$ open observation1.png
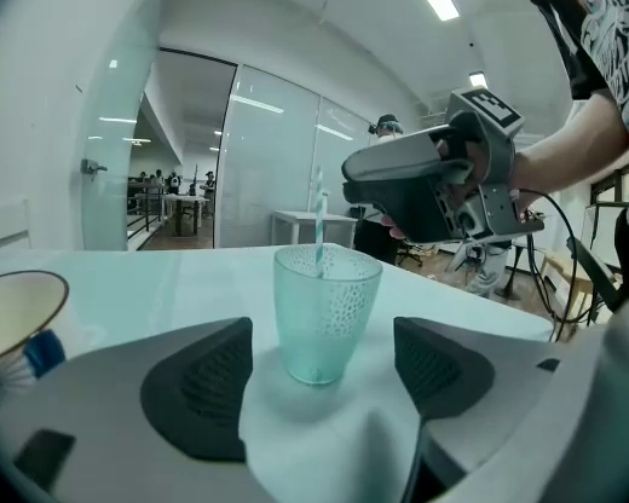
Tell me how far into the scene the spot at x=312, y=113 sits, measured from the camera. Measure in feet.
6.1 feet, roughly.
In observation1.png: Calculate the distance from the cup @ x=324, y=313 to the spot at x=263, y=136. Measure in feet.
Best guess: 6.8 feet.
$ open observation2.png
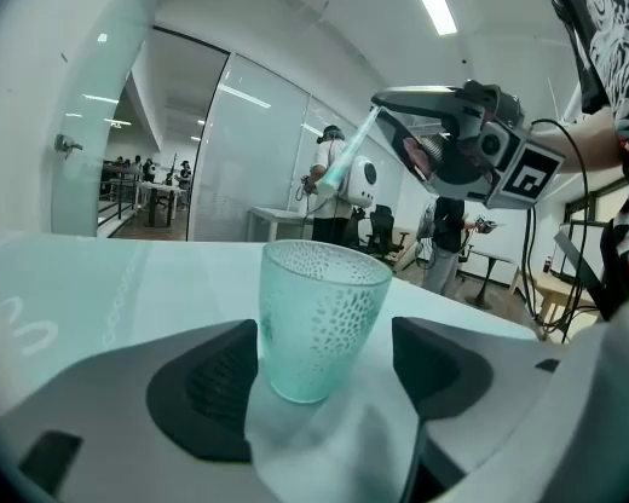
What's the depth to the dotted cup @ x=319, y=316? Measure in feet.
0.3 feet from the camera.
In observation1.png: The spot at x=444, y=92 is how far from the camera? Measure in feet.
About 7.2 feet from the camera.
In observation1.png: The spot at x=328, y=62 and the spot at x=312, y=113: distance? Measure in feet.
Estimated: 2.9 feet.
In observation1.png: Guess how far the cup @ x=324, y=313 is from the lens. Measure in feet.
Around 0.3 feet.
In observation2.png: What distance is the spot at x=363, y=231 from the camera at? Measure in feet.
Roughly 11.8 feet from the viewpoint.
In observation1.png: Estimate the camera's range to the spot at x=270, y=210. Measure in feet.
Roughly 6.4 feet.
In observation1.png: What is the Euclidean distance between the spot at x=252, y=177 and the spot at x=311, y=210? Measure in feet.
I'd say 2.7 feet.
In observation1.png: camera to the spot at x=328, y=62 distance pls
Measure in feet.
Somewhere near 5.6 feet.
